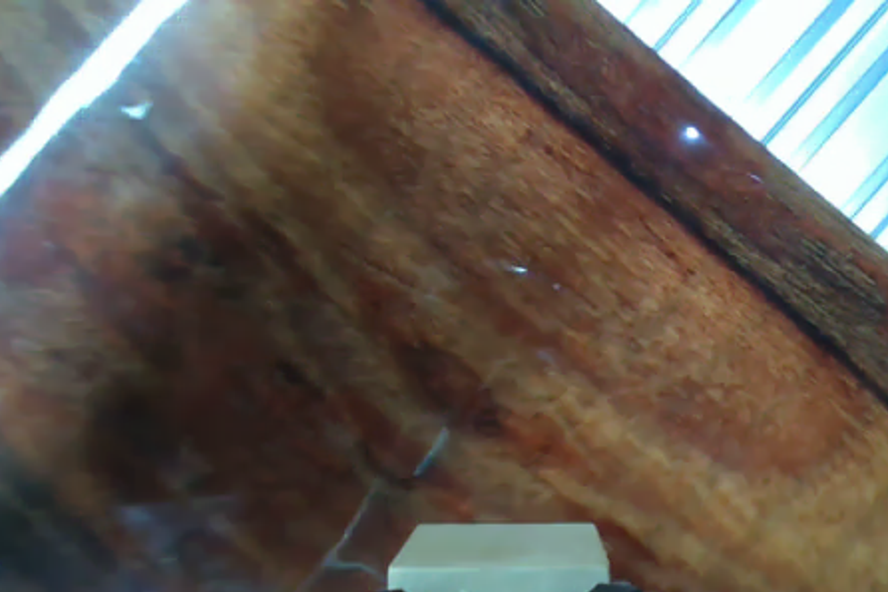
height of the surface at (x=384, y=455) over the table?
0 millimeters.
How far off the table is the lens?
508 millimeters.
